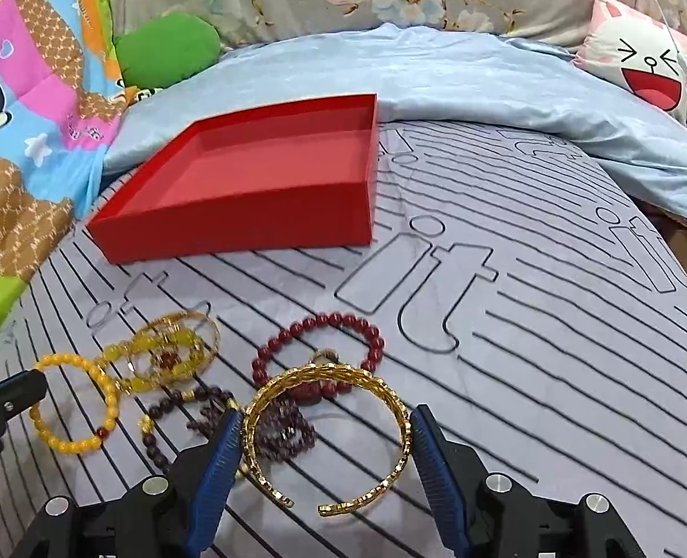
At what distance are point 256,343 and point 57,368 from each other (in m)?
0.171

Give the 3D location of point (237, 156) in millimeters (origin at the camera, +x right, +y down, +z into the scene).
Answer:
(-125, -151, 400)

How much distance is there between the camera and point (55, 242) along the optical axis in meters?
0.361

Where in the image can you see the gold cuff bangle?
(326, 436)

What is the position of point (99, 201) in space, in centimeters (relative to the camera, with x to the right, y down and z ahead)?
(-33.5, -12.1, 40.3)

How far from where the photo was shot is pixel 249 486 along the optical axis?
0.453 ft

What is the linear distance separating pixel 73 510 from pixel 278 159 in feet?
1.222

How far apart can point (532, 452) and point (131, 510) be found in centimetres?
15.7

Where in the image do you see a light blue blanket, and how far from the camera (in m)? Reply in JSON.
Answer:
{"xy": [498, 80], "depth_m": 0.490}

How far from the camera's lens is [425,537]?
11.4 cm

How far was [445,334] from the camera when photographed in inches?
7.34

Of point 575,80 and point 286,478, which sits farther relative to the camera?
point 575,80

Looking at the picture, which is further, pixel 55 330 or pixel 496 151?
pixel 496 151

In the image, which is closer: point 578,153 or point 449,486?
point 449,486

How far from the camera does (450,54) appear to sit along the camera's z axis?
689 millimetres

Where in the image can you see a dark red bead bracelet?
(320, 344)

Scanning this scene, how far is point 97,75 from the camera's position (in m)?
0.602

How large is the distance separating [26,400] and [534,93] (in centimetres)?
66.6

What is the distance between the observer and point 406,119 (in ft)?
1.362

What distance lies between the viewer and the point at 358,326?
0.635ft

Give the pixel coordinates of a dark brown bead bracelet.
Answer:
(188, 424)

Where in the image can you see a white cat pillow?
(641, 63)
